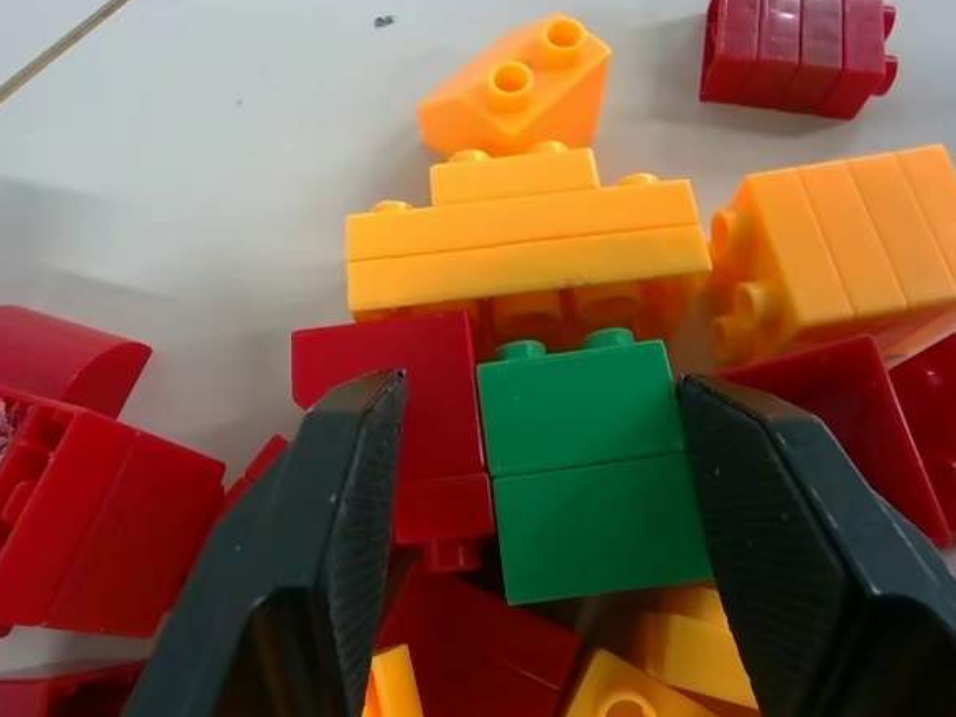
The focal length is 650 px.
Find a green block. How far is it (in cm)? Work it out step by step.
Location: (611, 527)
Edges: (500, 543), (697, 516)
Size in the image = √((697 - 500)² + (543 - 516)²) = 199 px
True size ≈ 2.9 cm
Depth = focal length · true size / size in the image = 650 · 2.9 / 199 = 9.5 cm
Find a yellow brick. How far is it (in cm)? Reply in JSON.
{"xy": [690, 653], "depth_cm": 9.4}
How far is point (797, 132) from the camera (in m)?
0.152
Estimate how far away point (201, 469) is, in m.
0.115
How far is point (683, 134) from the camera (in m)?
0.154
